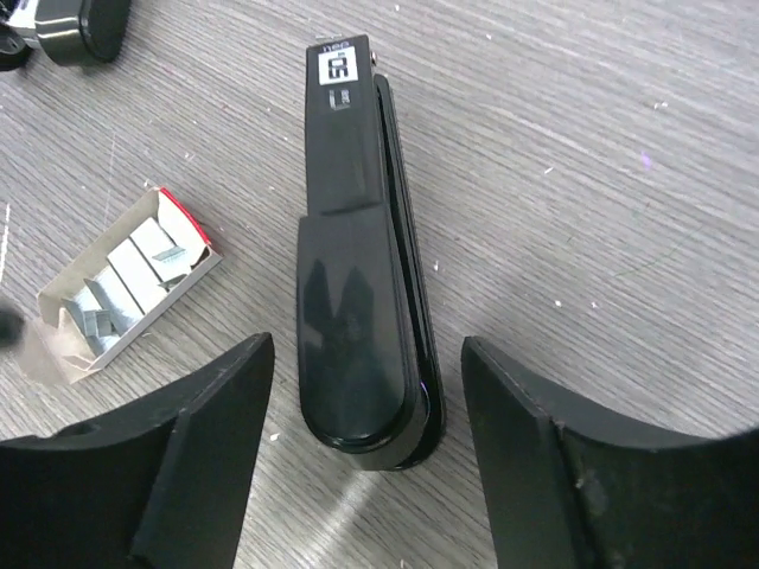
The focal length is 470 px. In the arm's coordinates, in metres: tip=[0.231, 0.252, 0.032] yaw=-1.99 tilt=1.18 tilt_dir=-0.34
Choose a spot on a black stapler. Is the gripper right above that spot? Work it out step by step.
Black stapler: at (372, 403)
Spot straight below the gripper: (366, 345)
Gap right in the picture ≈ 0.011 m
Gap up in the picture ≈ -0.022 m
Picture right, in the arm's axes = (cos(yaw), sin(yaw)) = (cos(-1.99), sin(-1.99)) = (-0.407, -0.913)
Picture up, in the arm's axes = (-sin(yaw), cos(yaw)) = (0.913, -0.407)
Move = gap right × picture right + gap up × picture up = 0.011 × (-0.407, -0.913) + (-0.022) × (0.913, -0.407) = (-0.025, -0.001) m
Target = tip + move = (0.231, 0.252) + (-0.025, -0.001) = (0.206, 0.251) m
Distance to move = √((-0.025)² + (-0.001)²) = 0.025 m
Lined up (within 0.02 m)? 0.025 ≥ 0.02, so no
